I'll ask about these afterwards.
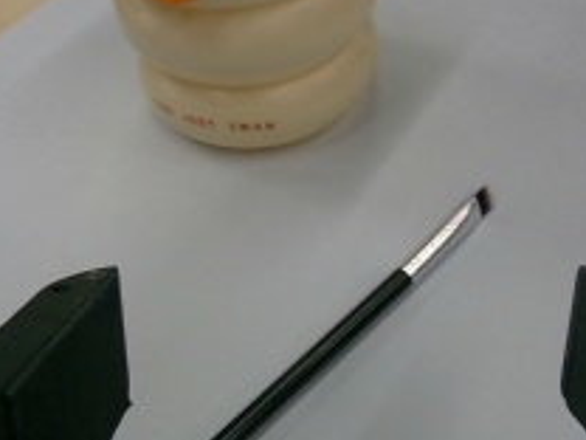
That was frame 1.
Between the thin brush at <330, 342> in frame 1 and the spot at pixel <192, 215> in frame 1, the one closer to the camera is the thin brush at <330, 342> in frame 1.
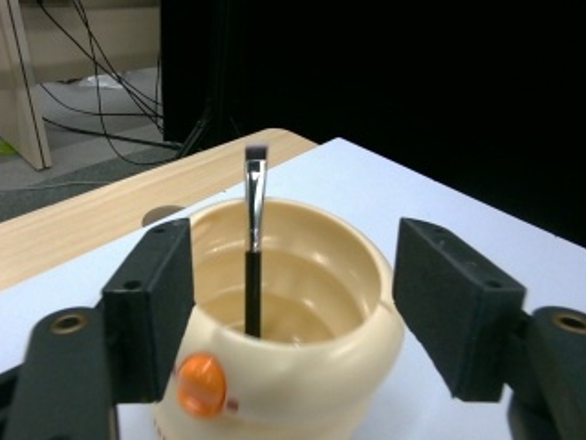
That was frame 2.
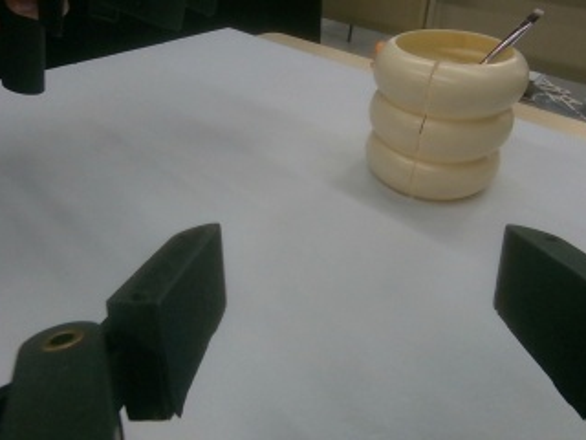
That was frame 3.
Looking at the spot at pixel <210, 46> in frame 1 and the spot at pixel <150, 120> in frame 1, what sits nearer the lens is the spot at pixel <210, 46> in frame 1.
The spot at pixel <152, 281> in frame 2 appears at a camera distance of 6.9 centimetres.
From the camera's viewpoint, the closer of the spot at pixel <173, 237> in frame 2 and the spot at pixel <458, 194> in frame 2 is the spot at pixel <173, 237> in frame 2.
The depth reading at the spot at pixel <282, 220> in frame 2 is 19.0 centimetres.
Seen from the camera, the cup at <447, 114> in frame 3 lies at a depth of 24.5 centimetres.
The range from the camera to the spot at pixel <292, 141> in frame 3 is 36.7 centimetres.
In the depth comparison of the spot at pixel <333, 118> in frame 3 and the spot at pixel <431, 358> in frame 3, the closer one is the spot at pixel <431, 358> in frame 3.
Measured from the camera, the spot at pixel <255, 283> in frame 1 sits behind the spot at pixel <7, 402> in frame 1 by 16.1 centimetres.
